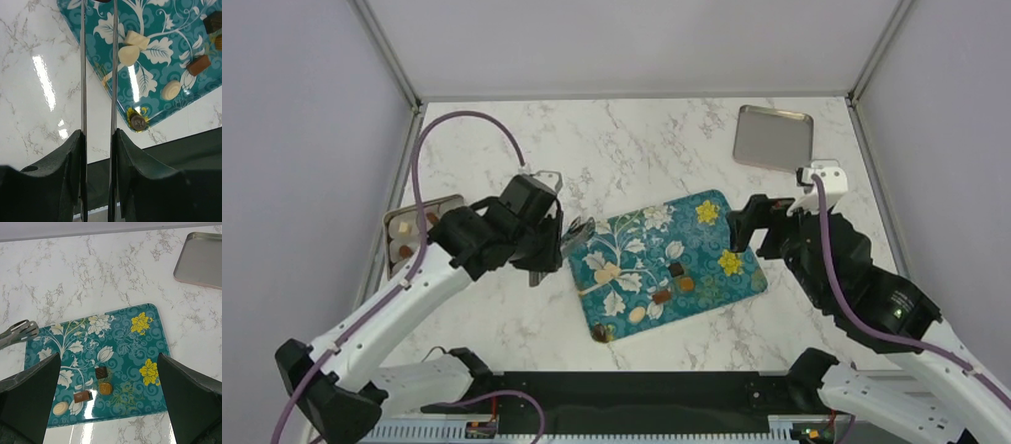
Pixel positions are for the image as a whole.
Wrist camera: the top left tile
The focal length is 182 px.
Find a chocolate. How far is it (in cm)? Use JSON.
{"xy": [198, 65], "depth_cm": 30.5}
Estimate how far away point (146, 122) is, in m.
0.343
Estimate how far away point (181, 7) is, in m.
0.285
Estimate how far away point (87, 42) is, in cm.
28.4
